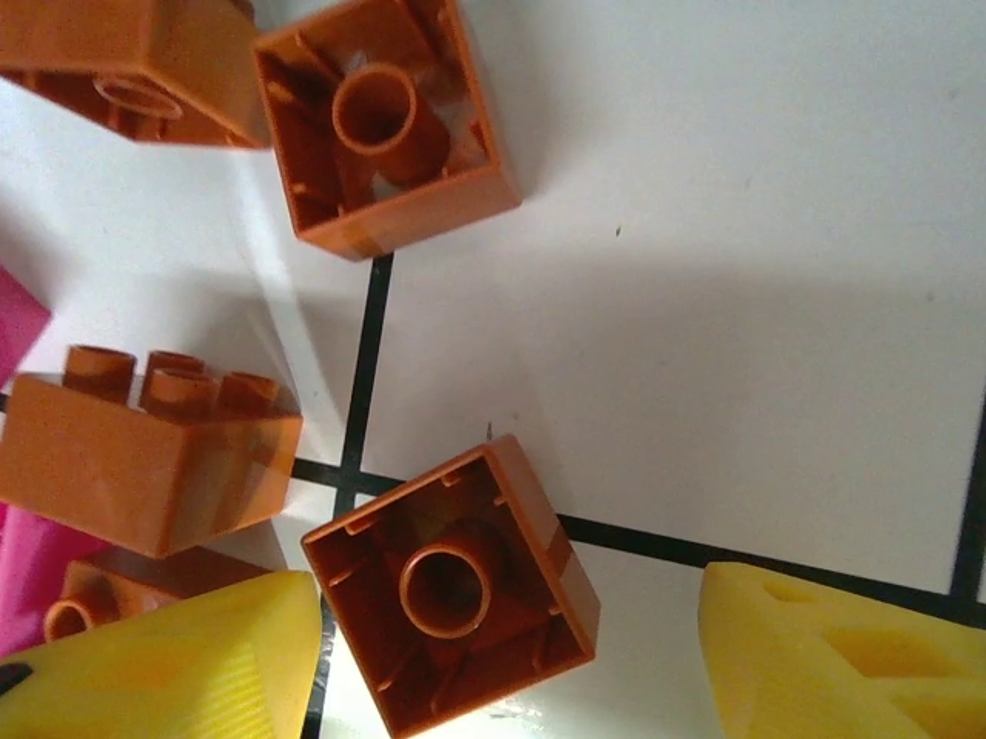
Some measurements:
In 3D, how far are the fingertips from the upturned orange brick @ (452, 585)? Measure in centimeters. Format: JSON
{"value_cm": 1.0}
